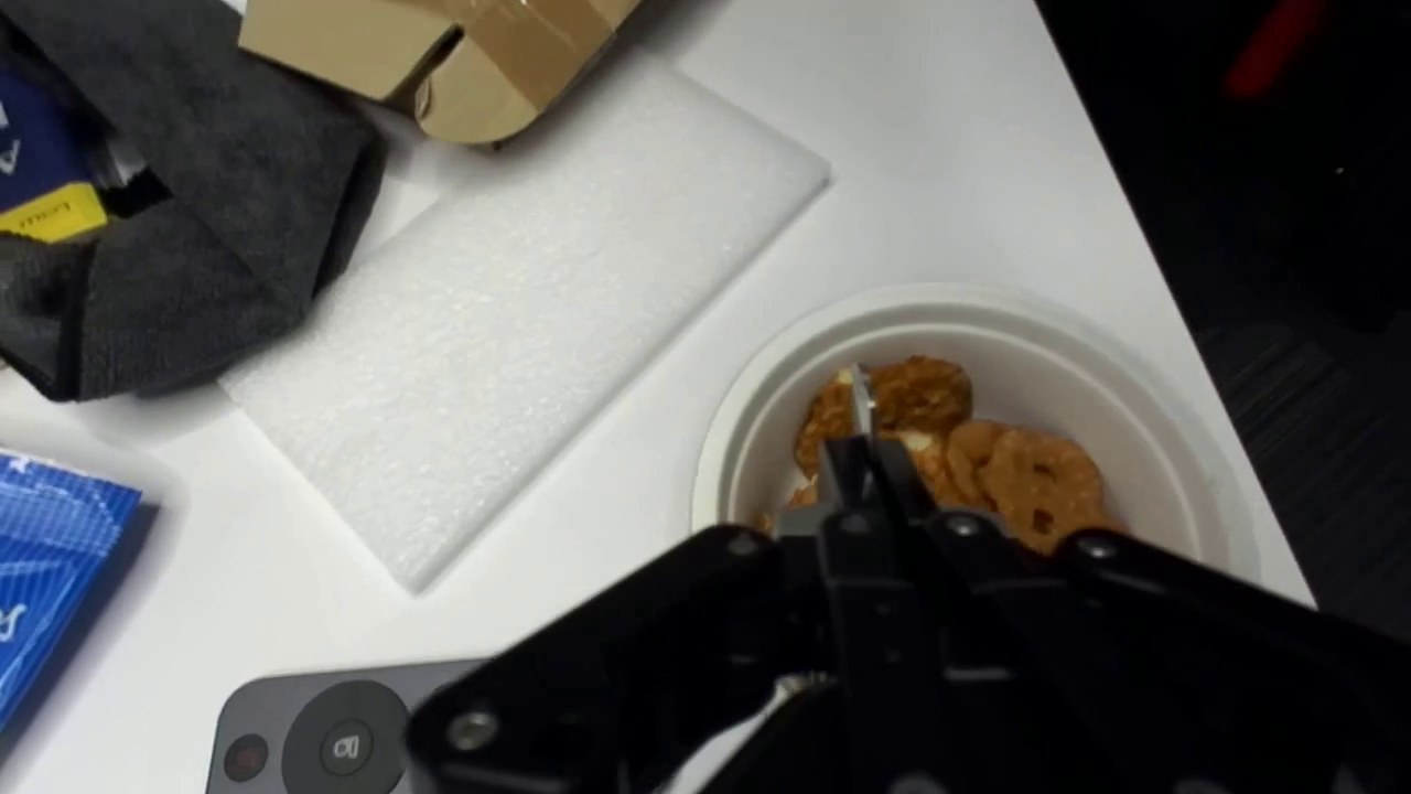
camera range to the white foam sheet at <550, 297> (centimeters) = 31.7
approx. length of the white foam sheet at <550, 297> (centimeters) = 23.2
